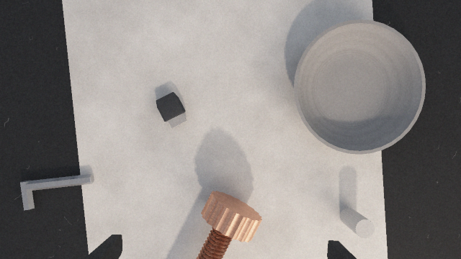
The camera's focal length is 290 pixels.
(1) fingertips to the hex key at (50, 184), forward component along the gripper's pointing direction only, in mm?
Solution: 115
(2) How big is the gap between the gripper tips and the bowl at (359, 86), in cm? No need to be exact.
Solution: 20
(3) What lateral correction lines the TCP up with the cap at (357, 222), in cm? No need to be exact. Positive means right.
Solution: +11
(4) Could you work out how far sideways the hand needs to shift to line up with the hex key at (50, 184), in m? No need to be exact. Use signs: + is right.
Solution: -0.15
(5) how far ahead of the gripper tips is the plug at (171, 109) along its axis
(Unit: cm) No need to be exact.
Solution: 12
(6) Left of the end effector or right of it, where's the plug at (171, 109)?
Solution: left
